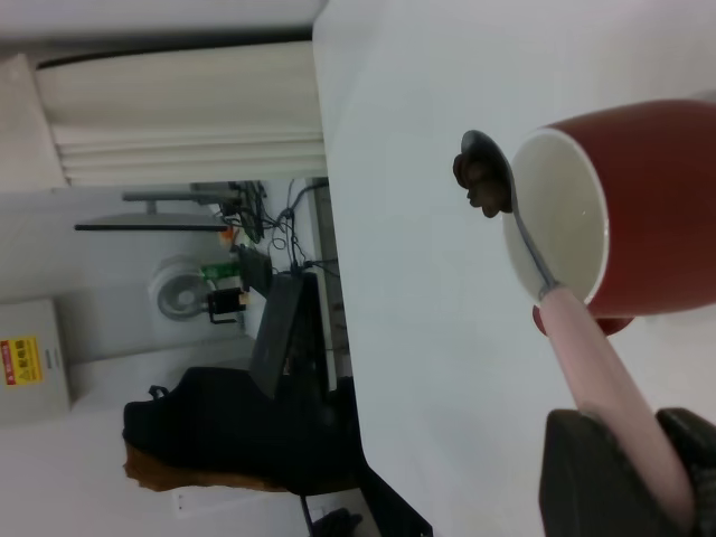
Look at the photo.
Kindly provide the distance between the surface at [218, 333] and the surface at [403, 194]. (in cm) 236 centimetres
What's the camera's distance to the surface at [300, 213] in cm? 138 centimetres
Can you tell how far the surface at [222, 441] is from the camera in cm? 205 centimetres
